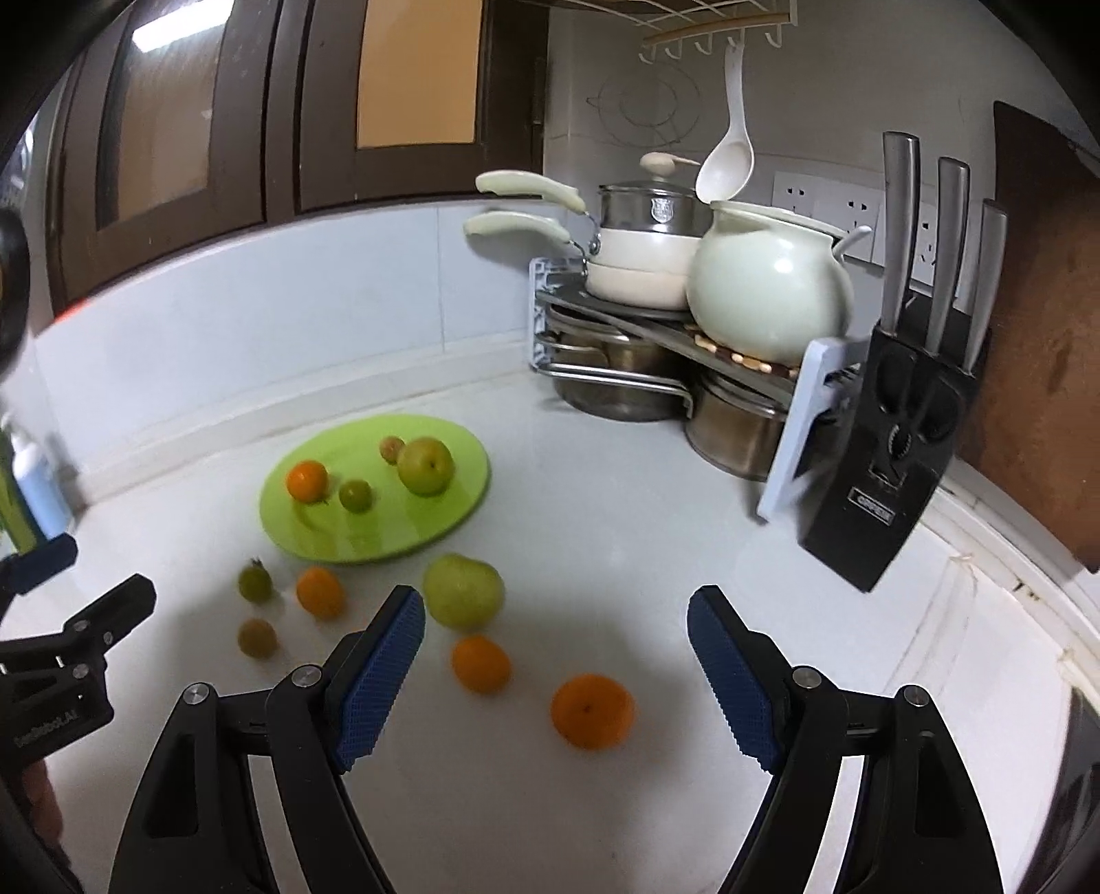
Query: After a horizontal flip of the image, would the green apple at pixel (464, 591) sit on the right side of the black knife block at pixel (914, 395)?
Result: Yes
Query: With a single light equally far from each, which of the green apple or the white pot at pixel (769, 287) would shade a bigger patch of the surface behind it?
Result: The white pot
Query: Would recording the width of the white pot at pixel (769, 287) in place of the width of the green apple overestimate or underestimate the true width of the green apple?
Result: Overestimate
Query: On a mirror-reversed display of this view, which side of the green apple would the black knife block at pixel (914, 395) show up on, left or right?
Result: Left
